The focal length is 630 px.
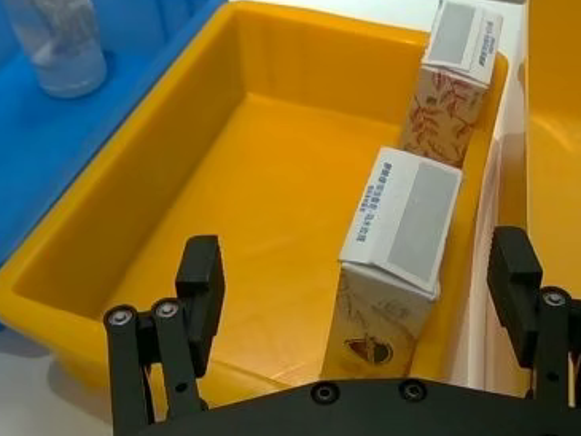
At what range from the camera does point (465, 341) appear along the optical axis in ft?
1.028

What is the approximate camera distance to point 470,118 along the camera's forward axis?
1.001 ft

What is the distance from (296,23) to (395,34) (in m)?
0.061

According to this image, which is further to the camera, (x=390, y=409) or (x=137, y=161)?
(x=137, y=161)

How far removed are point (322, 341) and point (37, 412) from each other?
0.446ft

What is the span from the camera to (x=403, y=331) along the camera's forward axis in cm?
23.2

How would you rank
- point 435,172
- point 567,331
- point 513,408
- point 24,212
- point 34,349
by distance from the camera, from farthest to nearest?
point 34,349 → point 24,212 → point 435,172 → point 567,331 → point 513,408

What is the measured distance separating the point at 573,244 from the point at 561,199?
3.4 cm

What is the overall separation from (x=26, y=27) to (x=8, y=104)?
0.211ft

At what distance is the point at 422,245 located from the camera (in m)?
0.221

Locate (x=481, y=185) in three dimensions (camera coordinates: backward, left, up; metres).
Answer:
(-0.288, -0.089, 0.015)

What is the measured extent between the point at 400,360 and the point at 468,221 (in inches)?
2.71

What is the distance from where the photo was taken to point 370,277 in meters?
0.216

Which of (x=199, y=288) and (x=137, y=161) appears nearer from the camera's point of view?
(x=199, y=288)

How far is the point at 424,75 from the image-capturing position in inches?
11.68

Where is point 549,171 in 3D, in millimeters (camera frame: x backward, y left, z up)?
(-386, -164, 30)

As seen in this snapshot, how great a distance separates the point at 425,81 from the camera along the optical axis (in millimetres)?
298

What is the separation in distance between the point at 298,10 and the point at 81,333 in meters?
0.239

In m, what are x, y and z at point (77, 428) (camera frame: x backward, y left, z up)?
(-0.295, 0.096, -0.095)

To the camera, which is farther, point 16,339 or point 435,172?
point 16,339

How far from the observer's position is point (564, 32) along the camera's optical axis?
36.5cm

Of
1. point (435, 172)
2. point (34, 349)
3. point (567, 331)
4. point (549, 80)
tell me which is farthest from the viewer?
point (549, 80)

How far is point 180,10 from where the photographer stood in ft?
1.374
